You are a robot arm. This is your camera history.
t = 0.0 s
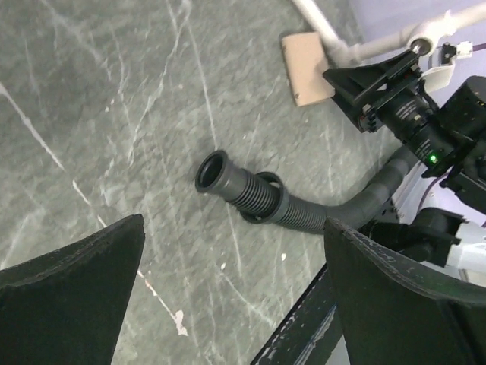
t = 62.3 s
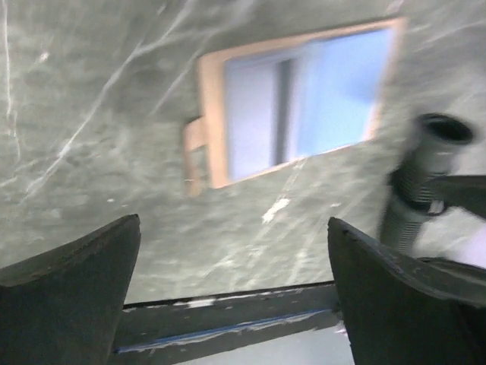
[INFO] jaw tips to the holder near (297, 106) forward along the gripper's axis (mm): 114
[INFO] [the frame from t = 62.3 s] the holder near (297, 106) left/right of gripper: right
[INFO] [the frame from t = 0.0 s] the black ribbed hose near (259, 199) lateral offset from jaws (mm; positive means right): 21
